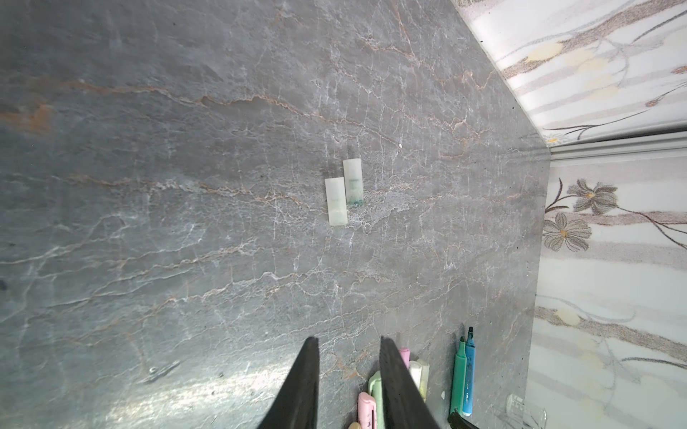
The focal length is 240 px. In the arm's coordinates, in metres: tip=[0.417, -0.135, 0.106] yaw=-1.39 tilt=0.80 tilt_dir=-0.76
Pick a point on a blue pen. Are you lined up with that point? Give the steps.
Blue pen: at (468, 394)
Going straight down, the gripper lands at: (261, 287)
Gap right in the picture ~ 0.295 m
Gap up in the picture ~ -0.207 m
Picture right, in the arm's axes = (cos(yaw), sin(yaw)) = (cos(-1.39), sin(-1.39)) = (0.180, -0.984)
Picture up, in the arm's axes = (-sin(yaw), cos(yaw)) = (0.984, 0.180)
Move = gap right * picture right + gap up * picture up = 0.295 * (0.180, -0.984) + (-0.207) * (0.984, 0.180) = (-0.151, -0.328) m
Target = tip + move = (0.417, -0.135) + (-0.151, -0.328) = (0.266, -0.463) m
Length of the move = sqrt((-0.151)**2 + (-0.328)**2) = 0.361 m
Lined up (within 0.02 m)? 0.361 >= 0.02, so no
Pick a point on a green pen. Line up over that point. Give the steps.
Green pen: at (461, 361)
Going straight down, the gripper lands at: (261, 287)
Gap right in the picture ~ 0.276 m
Gap up in the picture ~ -0.154 m
Picture right, in the arm's axes = (cos(yaw), sin(yaw)) = (cos(-1.39), sin(-1.39)) = (0.180, -0.984)
Picture up, in the arm's axes = (-sin(yaw), cos(yaw)) = (0.984, 0.180)
Move = gap right * picture right + gap up * picture up = 0.276 * (0.180, -0.984) + (-0.154) * (0.984, 0.180) = (-0.102, -0.299) m
Target = tip + move = (0.417, -0.135) + (-0.102, -0.299) = (0.315, -0.434) m
Length of the move = sqrt((-0.102)**2 + (-0.299)**2) = 0.316 m
Lined up before moving (within 0.02 m)? 0.316 >= 0.02, so no
